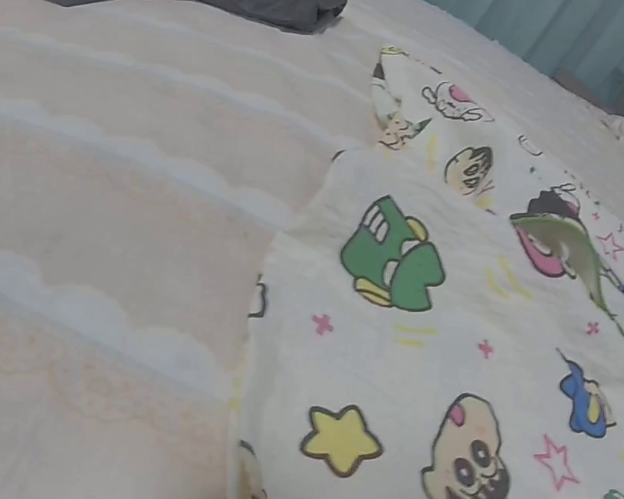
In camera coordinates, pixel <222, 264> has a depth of 12.7 cm.
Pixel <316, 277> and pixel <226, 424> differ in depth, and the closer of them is pixel <226, 424>.
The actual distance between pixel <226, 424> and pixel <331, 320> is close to 5.0 cm.
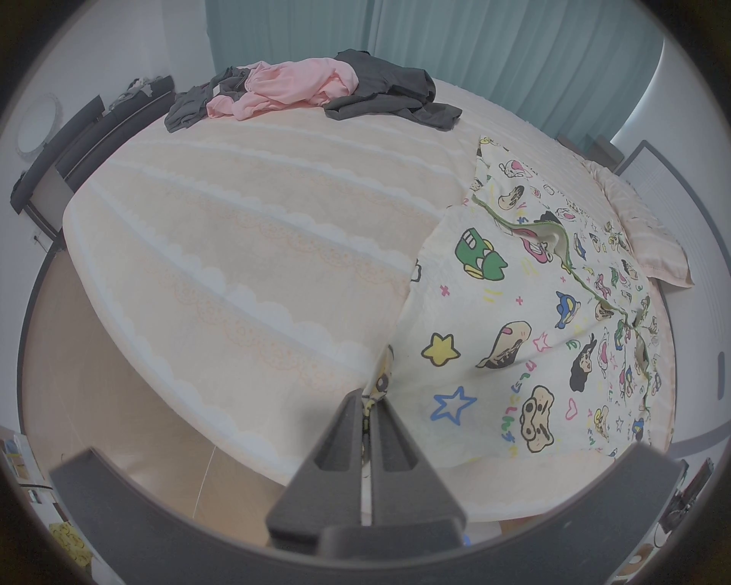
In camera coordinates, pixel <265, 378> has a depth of 10.4 cm.
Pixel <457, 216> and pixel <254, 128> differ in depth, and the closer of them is pixel <457, 216>.
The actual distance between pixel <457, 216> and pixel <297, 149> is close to 19.8 cm.
